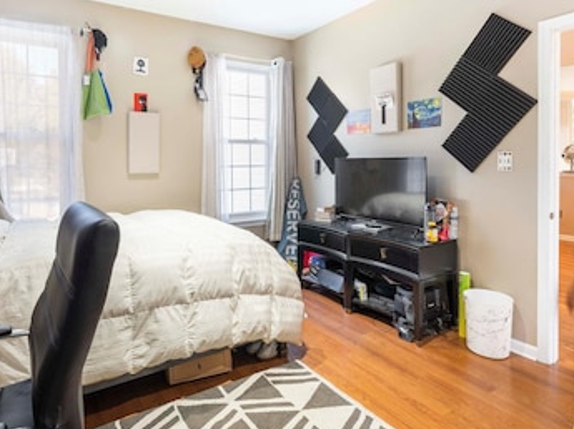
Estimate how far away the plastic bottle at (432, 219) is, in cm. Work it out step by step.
Opposite edges: (434, 200), (432, 242)
Real span ≈ 30.9 cm
Apparent span = √((434 − 432)² + (242 − 200)²) = 42 px
Focal length ≈ 390 px
Depth = focal length × real span / apparent span = 390 × 30.9 / 42 = 286.9 cm
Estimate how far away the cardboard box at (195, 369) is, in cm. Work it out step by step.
Opposite edges: (166, 375), (232, 359)
Real span ≈ 38.6 cm
Apparent span = √((232 − 166)² + (375 − 359)²) = 68 px
Depth = focal length × real span / apparent span = 390 × 38.6 / 68 = 221.4 cm
